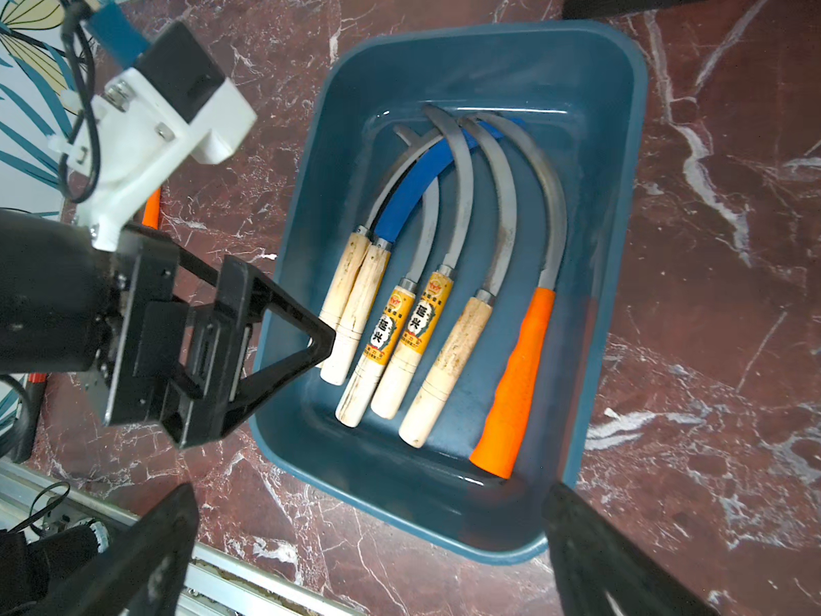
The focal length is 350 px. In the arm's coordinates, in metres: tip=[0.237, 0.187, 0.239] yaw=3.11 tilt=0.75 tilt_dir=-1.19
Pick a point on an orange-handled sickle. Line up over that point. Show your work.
Orange-handled sickle: pixel (497, 450)
Going straight down, the gripper lands at: (457, 420)
Offset right in the image ≈ 0.032 m
Offset up in the image ≈ -0.018 m
Image right, in the arm's axes = (cos(yaw), sin(yaw)) = (cos(3.11), sin(3.11)) = (-1.000, 0.032)
Image up, in the arm's axes = (-sin(yaw), cos(yaw)) = (-0.032, -1.000)
Move = offset right × image right + offset up × image up = 0.032 × (-1.000, 0.032) + (-0.018) × (-0.032, -1.000) = (-0.031, 0.019) m
Goal = tip + move = (0.237, 0.187) + (-0.031, 0.019) = (0.206, 0.206) m
Distance to move = √((-0.031)² + 0.019²) = 0.036 m
Lined up before the move (within 0.02 m)? 0.036 ≥ 0.02, so no
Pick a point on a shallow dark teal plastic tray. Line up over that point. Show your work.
Shallow dark teal plastic tray: pixel (559, 75)
Going straight down, the gripper lands at: (457, 420)
Offset right in the image ≈ 0.098 m
Offset up in the image ≈ 0.261 m
Image right, in the arm's axes = (cos(yaw), sin(yaw)) = (cos(3.11), sin(3.11)) = (-1.000, 0.032)
Image up, in the arm's axes = (-sin(yaw), cos(yaw)) = (-0.032, -1.000)
Move = offset right × image right + offset up × image up = 0.098 × (-1.000, 0.032) + 0.261 × (-0.032, -1.000) = (-0.106, -0.258) m
Goal = tip + move = (0.237, 0.187) + (-0.106, -0.258) = (0.131, -0.071) m
Distance to move = √((-0.106)² + (-0.258)²) = 0.279 m
Lined up before the move (within 0.02 m)? 0.279 ≥ 0.02, so no
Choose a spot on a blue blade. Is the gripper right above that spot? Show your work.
Blue blade: pixel (435, 161)
Going straight down, the gripper lands at: (457, 420)
Offset right in the image ≈ -0.008 m
Offset up in the image ≈ 0.223 m
Image right, in the arm's axes = (cos(yaw), sin(yaw)) = (cos(3.11), sin(3.11)) = (-1.000, 0.032)
Image up, in the arm's axes = (-sin(yaw), cos(yaw)) = (-0.032, -1.000)
Move = offset right × image right + offset up × image up = -0.008 × (-1.000, 0.032) + 0.223 × (-0.032, -1.000) = (0.001, -0.223) m
Goal = tip + move = (0.237, 0.187) + (0.001, -0.223) = (0.238, -0.036) m
Distance to move = √(0.001² + (-0.223)²) = 0.223 m
Lined up (within 0.02 m)? 0.223 ≥ 0.02, so no
